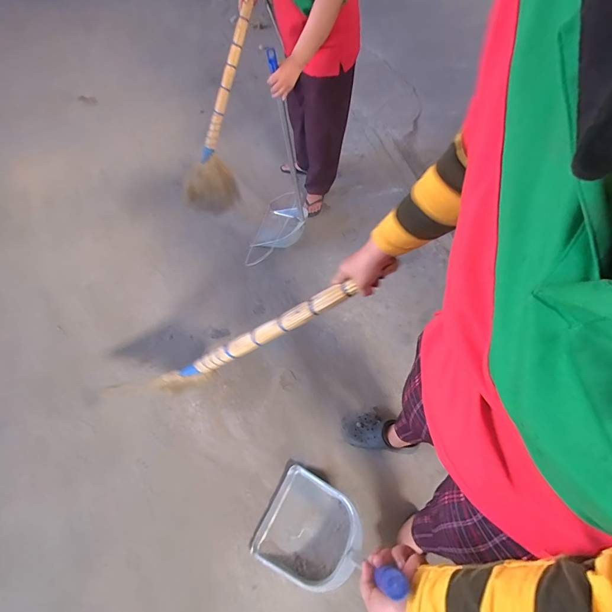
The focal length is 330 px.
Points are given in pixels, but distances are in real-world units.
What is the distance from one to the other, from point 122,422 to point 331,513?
2.752 ft

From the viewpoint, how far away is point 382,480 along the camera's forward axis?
3.768 ft

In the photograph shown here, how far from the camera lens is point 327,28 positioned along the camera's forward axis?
1.069m

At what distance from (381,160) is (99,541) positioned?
234.1 centimetres

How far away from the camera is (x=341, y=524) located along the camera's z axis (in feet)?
3.410

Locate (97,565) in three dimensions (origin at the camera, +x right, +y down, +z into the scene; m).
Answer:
(-0.647, 0.807, 1.034)

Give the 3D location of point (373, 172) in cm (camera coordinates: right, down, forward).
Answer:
(41.9, -83.2, 207.3)

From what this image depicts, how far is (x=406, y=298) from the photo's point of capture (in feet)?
5.260

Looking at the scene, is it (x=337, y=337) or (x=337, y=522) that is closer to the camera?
(x=337, y=522)

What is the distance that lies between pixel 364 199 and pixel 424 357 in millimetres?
1552

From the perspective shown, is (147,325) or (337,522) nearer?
(337,522)

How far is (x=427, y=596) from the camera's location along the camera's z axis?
0.358m

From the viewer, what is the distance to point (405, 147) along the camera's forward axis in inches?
89.29

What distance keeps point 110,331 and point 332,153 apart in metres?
1.306

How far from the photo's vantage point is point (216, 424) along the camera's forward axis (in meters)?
1.242

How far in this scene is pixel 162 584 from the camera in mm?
1008

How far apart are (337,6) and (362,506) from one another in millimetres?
1578

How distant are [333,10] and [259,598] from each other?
1.800 m

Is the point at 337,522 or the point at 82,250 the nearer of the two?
the point at 337,522

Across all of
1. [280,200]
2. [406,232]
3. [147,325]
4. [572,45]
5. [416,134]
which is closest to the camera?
[572,45]

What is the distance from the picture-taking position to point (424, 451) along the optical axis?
1150 millimetres

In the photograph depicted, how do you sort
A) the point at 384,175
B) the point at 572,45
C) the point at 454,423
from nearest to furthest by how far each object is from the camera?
1. the point at 572,45
2. the point at 454,423
3. the point at 384,175

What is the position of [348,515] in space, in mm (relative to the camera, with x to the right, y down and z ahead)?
(129, 639, 1013)
